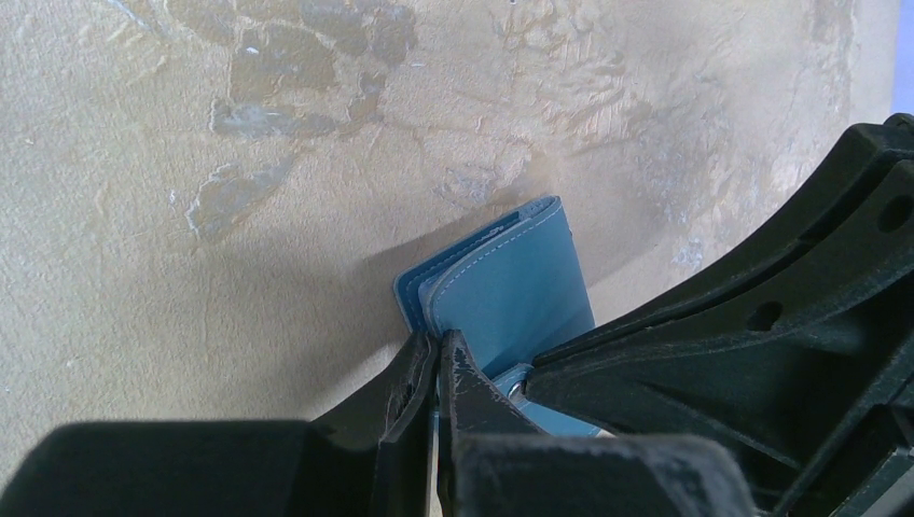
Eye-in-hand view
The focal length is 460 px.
Q1. I want to know the distance between the gripper fingertips and the wallet seen at column 496, row 290. Round it. Write numbers in words.
A1. One inch.

